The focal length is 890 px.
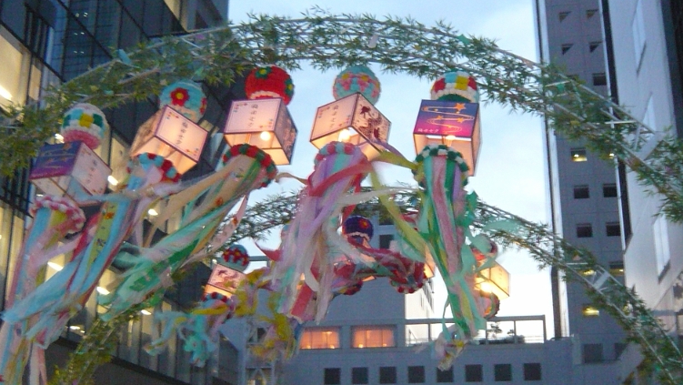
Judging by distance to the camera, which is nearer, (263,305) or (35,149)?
(35,149)

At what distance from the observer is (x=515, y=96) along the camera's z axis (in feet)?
29.3

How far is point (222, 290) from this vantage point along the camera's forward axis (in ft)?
40.3

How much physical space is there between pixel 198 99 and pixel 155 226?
1405 millimetres

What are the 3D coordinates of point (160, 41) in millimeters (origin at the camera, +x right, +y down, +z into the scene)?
(-1803, -1504, 8798)

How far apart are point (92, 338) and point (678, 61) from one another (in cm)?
1139

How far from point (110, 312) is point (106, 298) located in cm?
34

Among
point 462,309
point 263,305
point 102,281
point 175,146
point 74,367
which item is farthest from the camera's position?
point 102,281

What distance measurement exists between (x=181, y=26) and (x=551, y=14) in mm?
34067

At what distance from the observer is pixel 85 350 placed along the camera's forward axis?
1185 centimetres

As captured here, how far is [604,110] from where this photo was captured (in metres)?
8.73

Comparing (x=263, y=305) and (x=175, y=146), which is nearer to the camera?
(x=175, y=146)

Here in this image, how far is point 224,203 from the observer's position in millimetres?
8102

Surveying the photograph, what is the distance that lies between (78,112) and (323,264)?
8.81 ft

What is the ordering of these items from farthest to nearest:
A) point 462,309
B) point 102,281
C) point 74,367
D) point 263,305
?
point 102,281 > point 263,305 > point 74,367 > point 462,309

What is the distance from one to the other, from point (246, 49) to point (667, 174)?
419 centimetres

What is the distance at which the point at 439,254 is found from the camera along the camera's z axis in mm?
7424

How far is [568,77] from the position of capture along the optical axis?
8.65 meters

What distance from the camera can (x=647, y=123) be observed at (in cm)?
1818

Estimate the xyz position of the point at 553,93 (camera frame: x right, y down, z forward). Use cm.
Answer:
(207, -97, 873)

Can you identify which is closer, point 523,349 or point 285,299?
point 285,299

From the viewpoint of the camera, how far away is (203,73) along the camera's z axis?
8.84 meters

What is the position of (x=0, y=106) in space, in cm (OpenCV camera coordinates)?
(-554, -141, 1425)
